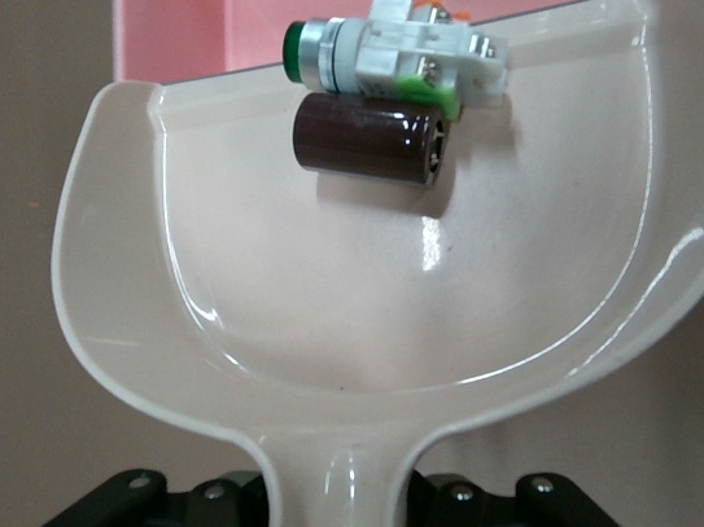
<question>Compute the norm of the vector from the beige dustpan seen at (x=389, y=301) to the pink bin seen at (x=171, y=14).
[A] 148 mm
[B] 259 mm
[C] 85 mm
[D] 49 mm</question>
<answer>[B]</answer>
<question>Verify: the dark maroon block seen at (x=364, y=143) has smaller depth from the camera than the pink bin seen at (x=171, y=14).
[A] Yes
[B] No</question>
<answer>[A]</answer>
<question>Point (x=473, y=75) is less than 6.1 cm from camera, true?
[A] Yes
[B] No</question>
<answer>[B]</answer>
